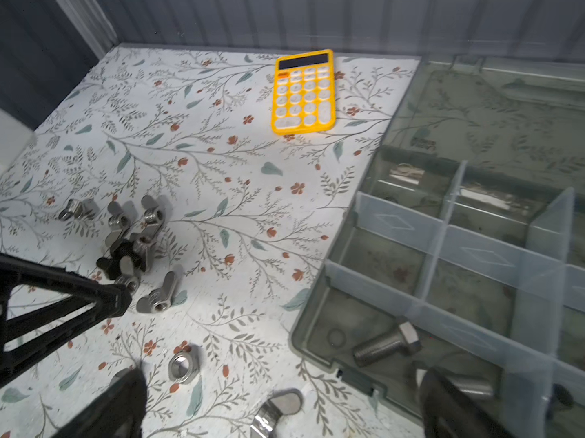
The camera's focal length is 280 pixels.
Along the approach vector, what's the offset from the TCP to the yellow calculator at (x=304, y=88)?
36.1 cm
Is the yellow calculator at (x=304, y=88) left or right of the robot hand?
right
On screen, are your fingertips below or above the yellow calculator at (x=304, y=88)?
below
